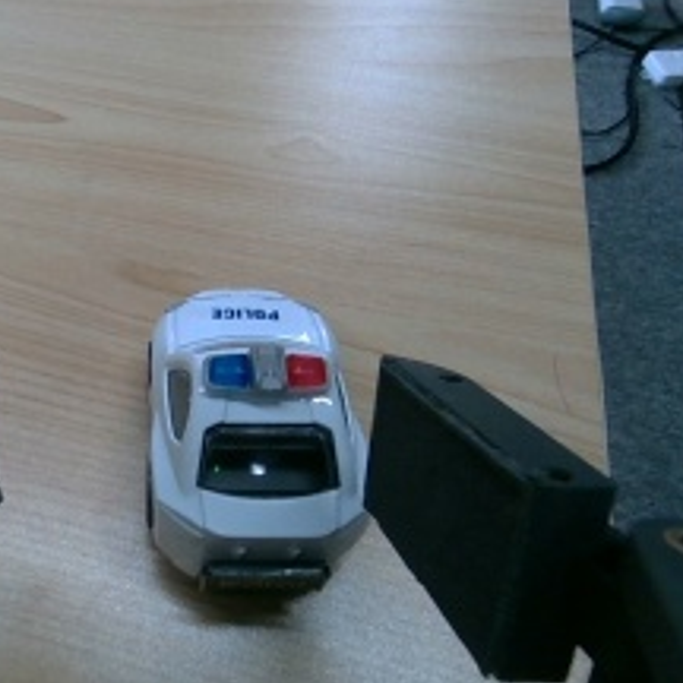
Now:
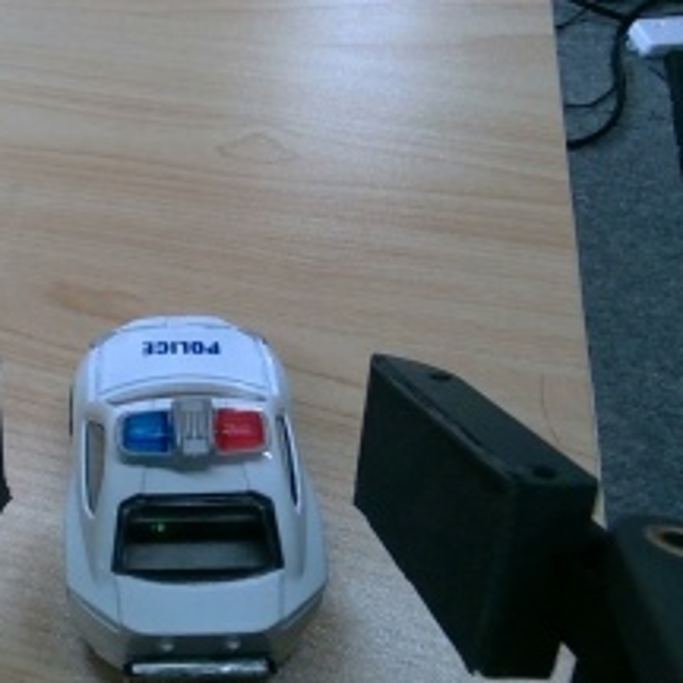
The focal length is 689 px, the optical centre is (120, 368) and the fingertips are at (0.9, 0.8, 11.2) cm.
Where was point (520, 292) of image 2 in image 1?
[538, 283]
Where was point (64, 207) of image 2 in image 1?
[131, 196]
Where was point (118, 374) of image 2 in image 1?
[192, 333]
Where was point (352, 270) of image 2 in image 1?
[388, 259]
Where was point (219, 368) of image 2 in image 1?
[280, 331]
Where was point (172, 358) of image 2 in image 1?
[238, 323]
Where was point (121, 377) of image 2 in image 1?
[196, 335]
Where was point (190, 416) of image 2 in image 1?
[266, 358]
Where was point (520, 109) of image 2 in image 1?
[541, 124]
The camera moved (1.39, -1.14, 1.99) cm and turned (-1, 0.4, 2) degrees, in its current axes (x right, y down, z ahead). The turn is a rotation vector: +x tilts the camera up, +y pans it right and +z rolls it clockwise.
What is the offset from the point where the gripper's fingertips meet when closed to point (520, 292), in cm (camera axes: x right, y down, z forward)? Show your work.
Match in image 1: (538, 283)
Lens distortion: small
With the camera's turn undone = (538, 283) rotated by (1, -0.4, -2) degrees = (529, 257)
Shift in y = 257 - 292 = -35 px
Pixels from centre = 257 - 368 = -111 px
Depth = (focal length * move down - pixels from centre * move ahead) / shift = (689 * (-1.14) - (-111) * 1.99) / (-35) = (-785.46 - (-220.89)) / (-35) = -564.57 / (-35) = 16.1 cm
Right of the camera = (x - centre x) * depth / focal length = (520 - 120) * 16.1 / 689 = 9.3 cm
Down from the camera = (y - centre y) * depth / focal length = (292 - 368) * 16.1 / 689 = -1.8 cm
From the fingertips = (right, down, depth) - fingertips = (9.3, -1.8, 16.1) - (0.9, 0.8, 11.2) = (8.4, -2.6, 4.9) cm
Would closing now pinch that exact spot? no
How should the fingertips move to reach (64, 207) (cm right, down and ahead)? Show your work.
Match in image 1: (131, 196)
Lens distortion: small
With the camera's turn undone = (131, 196) rotated by (1, -0.4, -2) degrees = (120, 183)
Shift in x = 120 - 64 = 56 px
Pixels from centre = 120 - 120 = 0 px
Depth = (focal length * move right - pixels from centre * move ahead) / shift = (689 * 1.39 - 0 * 1.99) / 56 = (957.71 - 0) / 56 = 957.71 / 56 = 17.1 cm
Right of the camera = (x - centre x) * depth / focal length = (64 - 120) * 17.1 / 689 = -1.4 cm
Down from the camera = (y - centre y) * depth / focal length = (207 - 368) * 17.1 / 689 = -4.0 cm
From the fingertips = (right, down, depth) - fingertips = (-1.4, -4.0, 17.1) - (0.9, 0.8, 11.2) = (-2.3, -4.8, 5.9) cm
Would closing now pinch that exact spot? no
